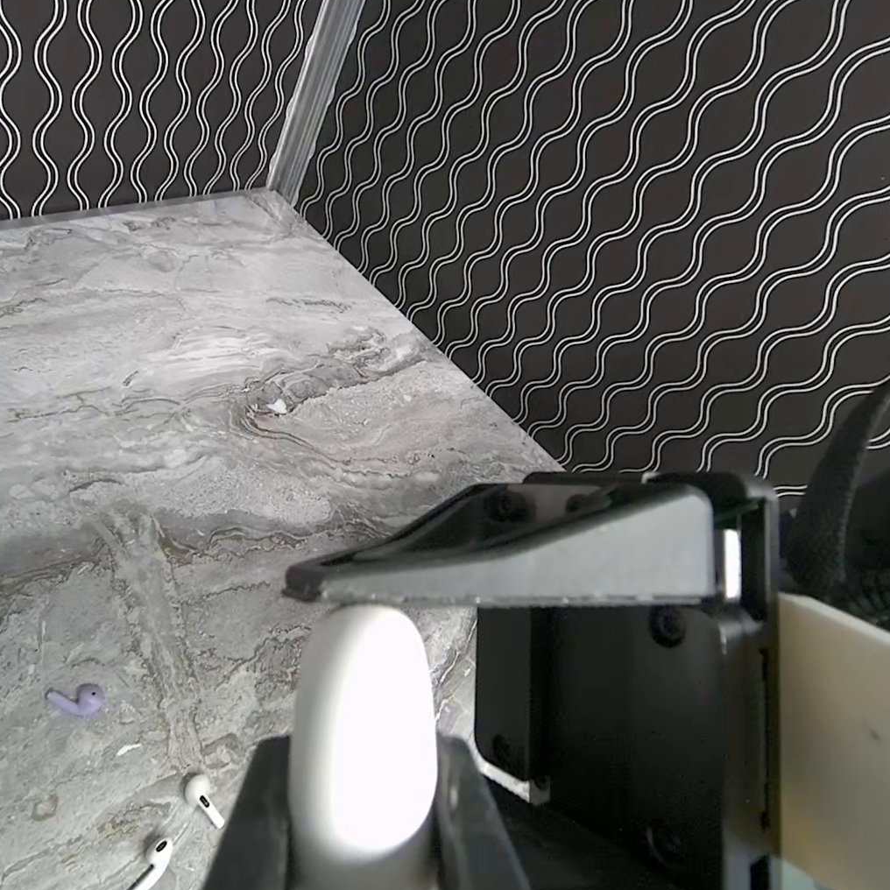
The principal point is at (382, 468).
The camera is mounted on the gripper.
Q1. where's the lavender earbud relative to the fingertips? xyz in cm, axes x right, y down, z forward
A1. (-17.9, 10.4, 28.2)

